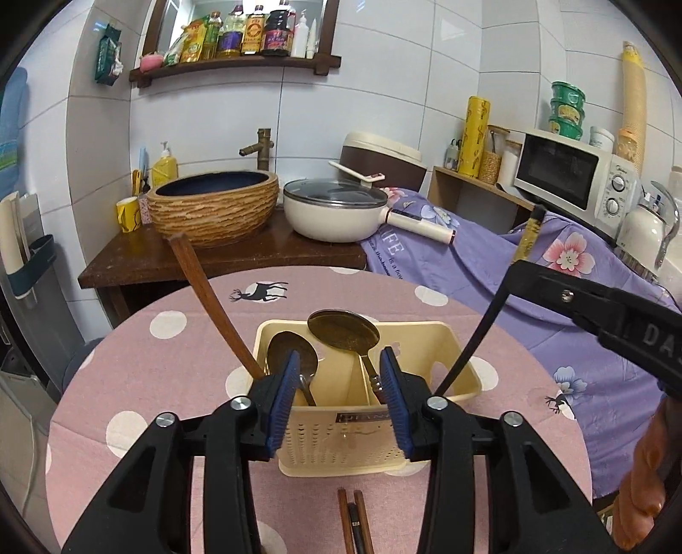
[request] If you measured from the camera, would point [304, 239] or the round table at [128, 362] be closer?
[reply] round table at [128, 362]
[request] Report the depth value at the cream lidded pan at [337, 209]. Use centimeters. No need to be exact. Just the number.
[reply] 57
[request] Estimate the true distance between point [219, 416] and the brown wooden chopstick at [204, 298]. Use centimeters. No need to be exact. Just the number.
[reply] 5
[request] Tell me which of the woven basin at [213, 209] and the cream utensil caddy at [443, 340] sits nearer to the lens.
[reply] cream utensil caddy
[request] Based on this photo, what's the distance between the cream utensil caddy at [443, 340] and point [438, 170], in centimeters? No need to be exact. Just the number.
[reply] 107
